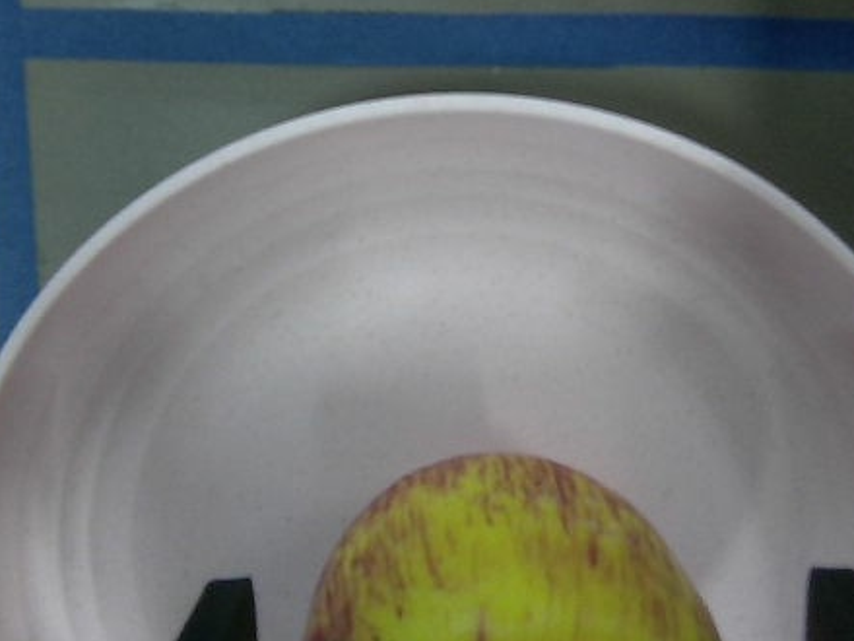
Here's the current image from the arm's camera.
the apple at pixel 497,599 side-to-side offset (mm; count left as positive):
6
